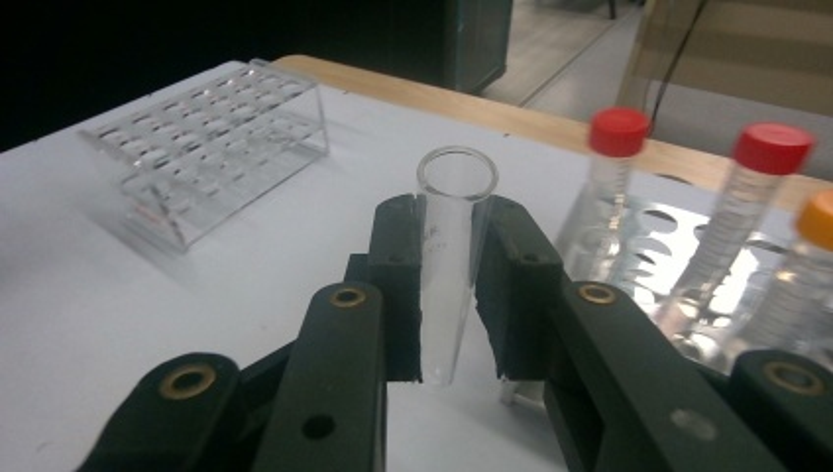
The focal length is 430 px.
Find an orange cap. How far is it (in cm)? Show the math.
Pixel: (814, 223)
Opposite edges: (814, 195), (814, 242)
Size in pixels = 242 - 195 = 47 px
Physical size: about 1.4 cm
Distance from the camera = focal length * physical size / size in pixels = 430 * 1.4 / 47 = 12.8 cm
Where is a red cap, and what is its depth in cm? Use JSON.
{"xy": [773, 144], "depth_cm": 14.2}
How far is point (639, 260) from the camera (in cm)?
18.7
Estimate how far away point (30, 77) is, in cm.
70.0
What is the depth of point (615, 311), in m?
0.069
